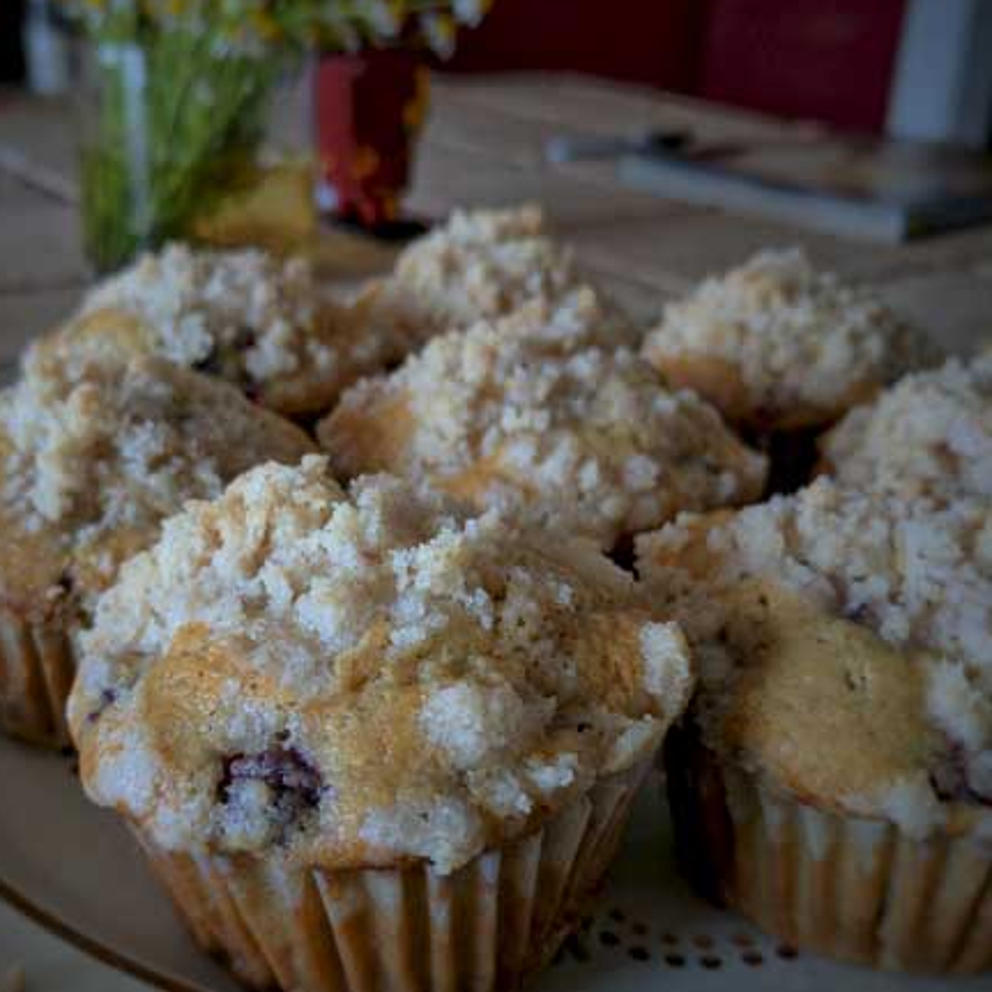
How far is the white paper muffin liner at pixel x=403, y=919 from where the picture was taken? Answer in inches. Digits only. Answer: 9.8
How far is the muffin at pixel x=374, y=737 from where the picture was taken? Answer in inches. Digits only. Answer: 9.7
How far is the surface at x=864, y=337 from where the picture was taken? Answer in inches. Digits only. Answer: 13.0
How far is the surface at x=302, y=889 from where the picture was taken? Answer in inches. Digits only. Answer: 9.8
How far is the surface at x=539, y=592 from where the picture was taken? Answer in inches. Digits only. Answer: 10.0
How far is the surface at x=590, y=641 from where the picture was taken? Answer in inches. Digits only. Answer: 10.1
